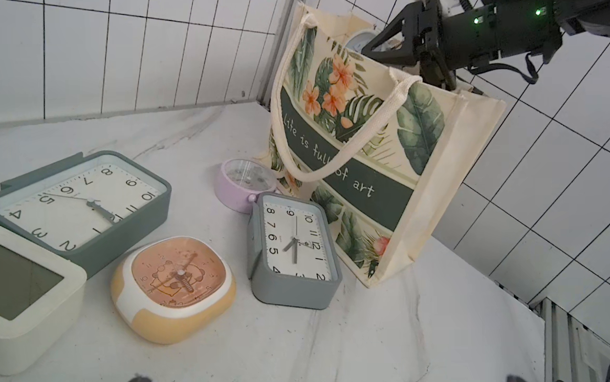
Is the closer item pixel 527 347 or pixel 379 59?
pixel 379 59

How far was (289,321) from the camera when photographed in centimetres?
38.5

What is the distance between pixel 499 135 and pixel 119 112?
2.111ft

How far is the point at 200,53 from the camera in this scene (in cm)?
67.3

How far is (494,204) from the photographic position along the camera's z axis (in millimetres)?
651

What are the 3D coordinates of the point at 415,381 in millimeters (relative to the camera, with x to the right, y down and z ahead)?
(124, 197, 387)

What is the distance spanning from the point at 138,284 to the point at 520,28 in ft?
1.387

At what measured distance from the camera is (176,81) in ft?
2.180

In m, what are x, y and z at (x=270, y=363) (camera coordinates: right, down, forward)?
(-0.032, 0.156, 0.341)

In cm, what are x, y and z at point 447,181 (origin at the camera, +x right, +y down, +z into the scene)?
(18.4, -1.2, 44.6)

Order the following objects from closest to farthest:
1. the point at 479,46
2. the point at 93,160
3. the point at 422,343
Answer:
the point at 479,46
the point at 93,160
the point at 422,343

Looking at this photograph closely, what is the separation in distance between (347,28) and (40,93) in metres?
0.445

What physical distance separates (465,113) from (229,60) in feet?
1.707

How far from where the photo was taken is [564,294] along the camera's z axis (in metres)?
0.618

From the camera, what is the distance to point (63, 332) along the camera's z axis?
29.1 centimetres

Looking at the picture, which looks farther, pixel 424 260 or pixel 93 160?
pixel 424 260

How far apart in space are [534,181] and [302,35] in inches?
18.26

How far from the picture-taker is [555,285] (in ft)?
2.044

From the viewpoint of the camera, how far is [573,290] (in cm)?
60.8

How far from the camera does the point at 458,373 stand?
41.9 centimetres

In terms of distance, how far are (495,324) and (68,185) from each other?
0.582m

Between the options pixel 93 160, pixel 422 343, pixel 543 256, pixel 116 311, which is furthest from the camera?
pixel 543 256
